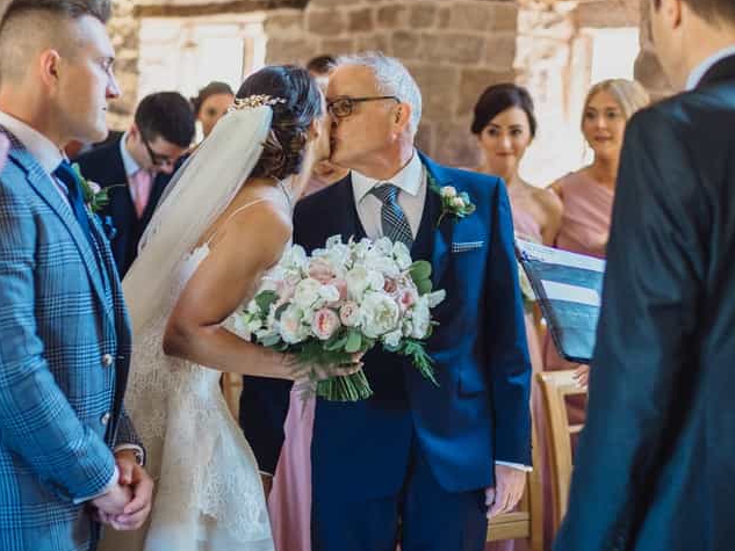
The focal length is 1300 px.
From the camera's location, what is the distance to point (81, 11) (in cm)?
262

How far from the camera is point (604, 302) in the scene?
1.99 meters

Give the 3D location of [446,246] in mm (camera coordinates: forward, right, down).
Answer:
(3194, 194, -71)

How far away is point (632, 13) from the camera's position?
24.3ft

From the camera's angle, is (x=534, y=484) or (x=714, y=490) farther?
(x=534, y=484)

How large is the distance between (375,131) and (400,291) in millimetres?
529

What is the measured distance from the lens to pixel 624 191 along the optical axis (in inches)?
77.6

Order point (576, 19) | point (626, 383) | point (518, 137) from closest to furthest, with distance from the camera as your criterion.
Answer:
point (626, 383) < point (518, 137) < point (576, 19)

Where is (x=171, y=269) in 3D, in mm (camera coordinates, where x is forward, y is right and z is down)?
(3101, -467, -14)

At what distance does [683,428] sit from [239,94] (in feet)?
5.27

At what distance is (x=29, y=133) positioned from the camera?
100 inches

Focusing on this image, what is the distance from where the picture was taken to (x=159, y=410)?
3072mm

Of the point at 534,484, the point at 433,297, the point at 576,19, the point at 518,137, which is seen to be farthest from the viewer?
the point at 576,19

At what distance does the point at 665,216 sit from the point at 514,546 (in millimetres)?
2587

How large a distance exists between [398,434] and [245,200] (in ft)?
2.19

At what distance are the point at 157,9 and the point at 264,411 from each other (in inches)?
282

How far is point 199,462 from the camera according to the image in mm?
3002

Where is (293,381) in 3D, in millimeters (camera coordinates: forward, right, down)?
(3356, -191, 271)

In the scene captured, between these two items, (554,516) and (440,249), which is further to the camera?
(554,516)

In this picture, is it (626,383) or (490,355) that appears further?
(490,355)

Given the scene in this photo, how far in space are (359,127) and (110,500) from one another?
4.04 feet

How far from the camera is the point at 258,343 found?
3066mm

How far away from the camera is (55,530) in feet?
8.05
